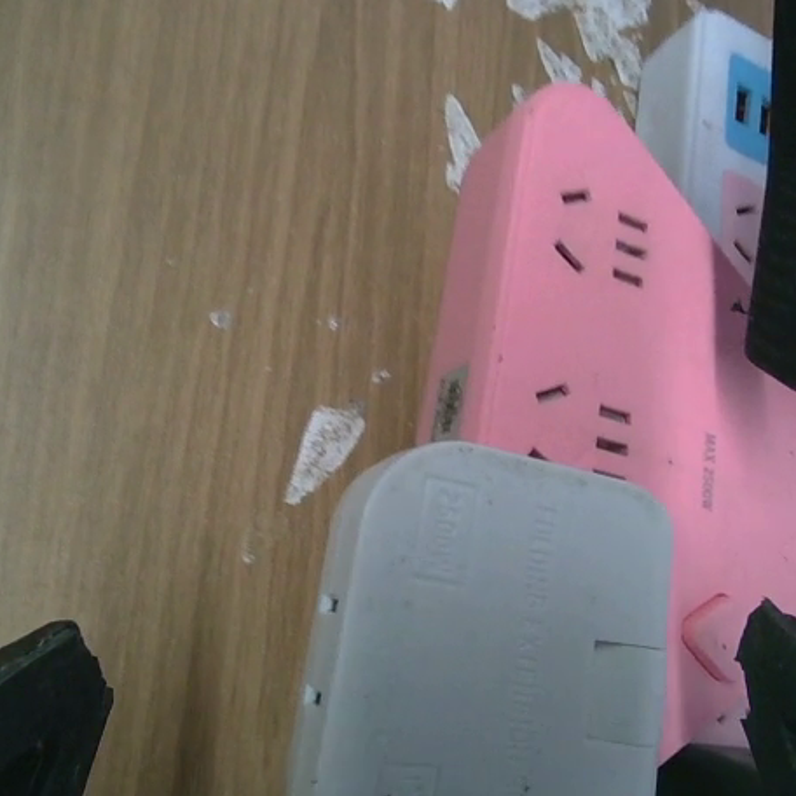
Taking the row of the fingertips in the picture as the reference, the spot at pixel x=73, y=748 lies below it.
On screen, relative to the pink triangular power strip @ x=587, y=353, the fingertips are lower.
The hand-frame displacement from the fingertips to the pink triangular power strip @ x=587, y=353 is 3.2 cm right, 2.6 cm up and 5.2 cm forward.
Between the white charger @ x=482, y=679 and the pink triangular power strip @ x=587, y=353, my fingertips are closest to the white charger.
